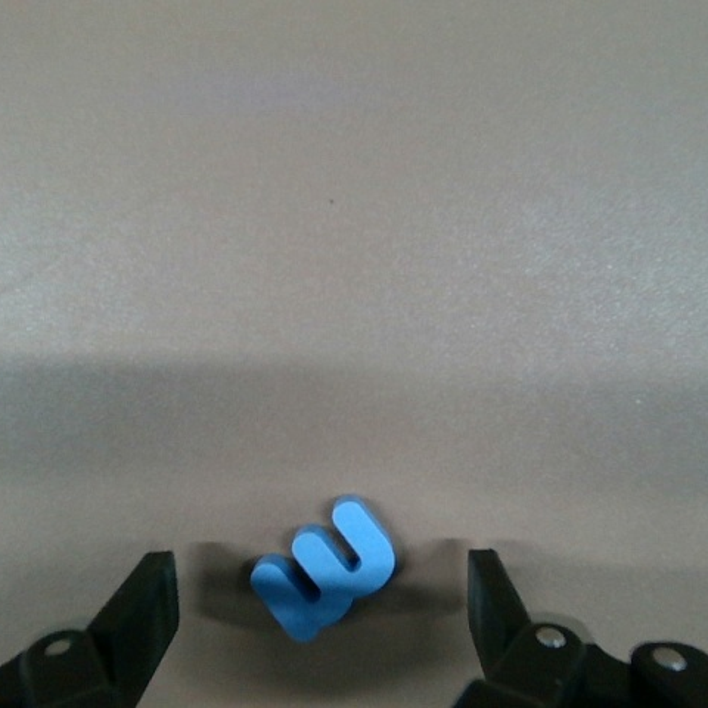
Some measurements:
Question: How far is the blue letter at (323, 570) from where the fingertips are? [inches] Number only.
Answer: 0.4

